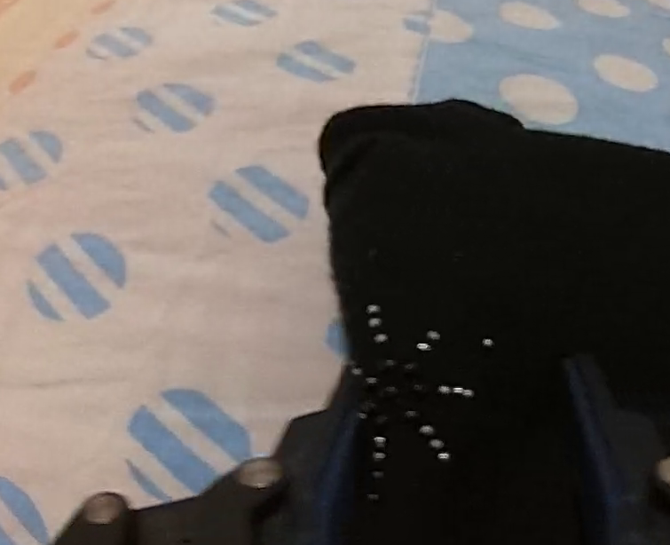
So how far is the spot at pixel (x=93, y=189) from the bed at (x=38, y=124) in centimeters?
Answer: 4.5
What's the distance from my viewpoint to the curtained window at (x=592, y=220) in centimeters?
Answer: Curtained window not visible.
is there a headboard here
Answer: No.
